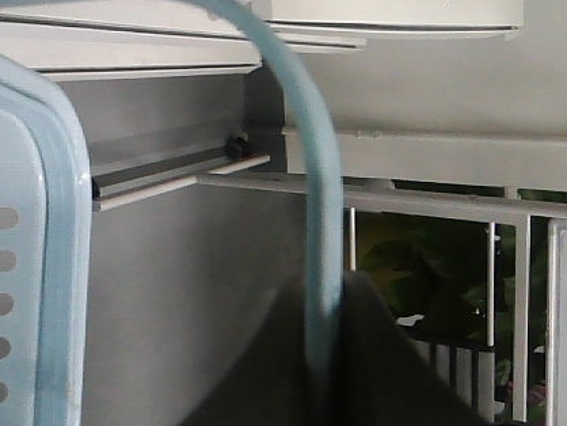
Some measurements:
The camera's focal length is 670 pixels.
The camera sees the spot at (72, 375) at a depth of 11.4 inches.
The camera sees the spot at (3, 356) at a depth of 11.8 inches.
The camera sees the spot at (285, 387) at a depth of 3.2 inches.
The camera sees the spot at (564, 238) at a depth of 41.7 inches.
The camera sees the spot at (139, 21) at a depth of 20.9 inches.
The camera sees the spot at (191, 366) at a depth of 62.2 inches.
